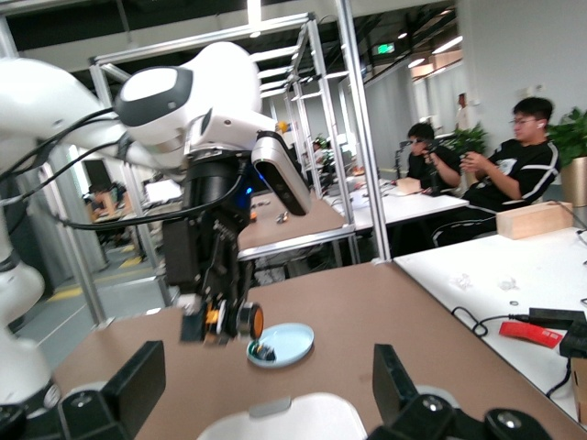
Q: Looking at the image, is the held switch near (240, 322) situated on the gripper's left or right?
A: left
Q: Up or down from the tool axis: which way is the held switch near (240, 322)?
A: down
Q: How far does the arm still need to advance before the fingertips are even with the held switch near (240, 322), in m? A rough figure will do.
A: 0.21
